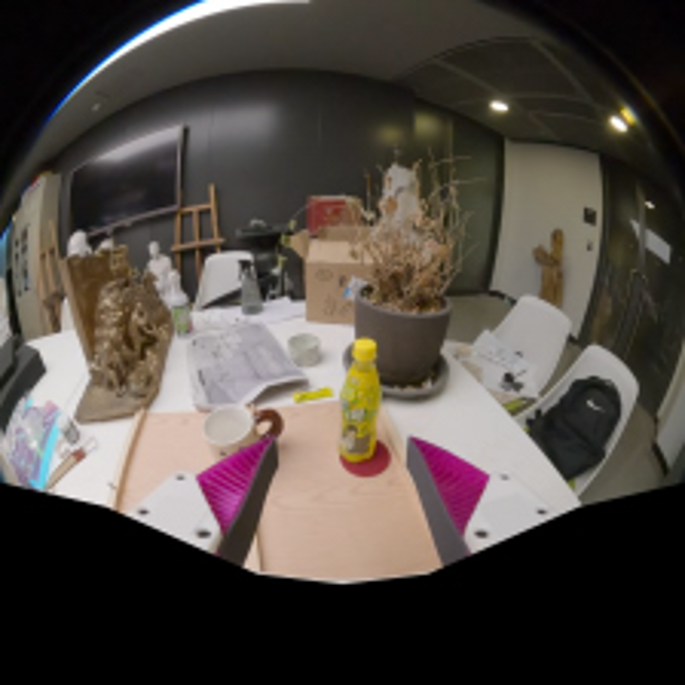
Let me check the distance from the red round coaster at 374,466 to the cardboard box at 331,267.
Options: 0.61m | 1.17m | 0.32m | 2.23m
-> 0.61m
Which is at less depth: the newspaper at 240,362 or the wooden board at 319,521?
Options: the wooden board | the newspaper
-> the wooden board
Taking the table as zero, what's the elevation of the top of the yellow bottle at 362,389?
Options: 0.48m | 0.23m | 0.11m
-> 0.23m
